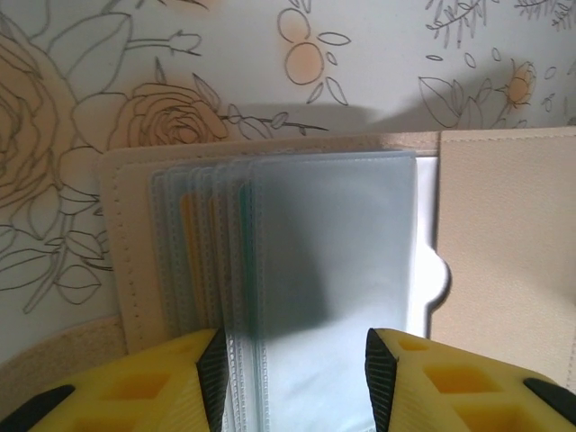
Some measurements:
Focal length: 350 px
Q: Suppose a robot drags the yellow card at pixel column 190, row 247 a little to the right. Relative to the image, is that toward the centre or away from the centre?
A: toward the centre
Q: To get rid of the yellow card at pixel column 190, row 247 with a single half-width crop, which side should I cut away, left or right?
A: left
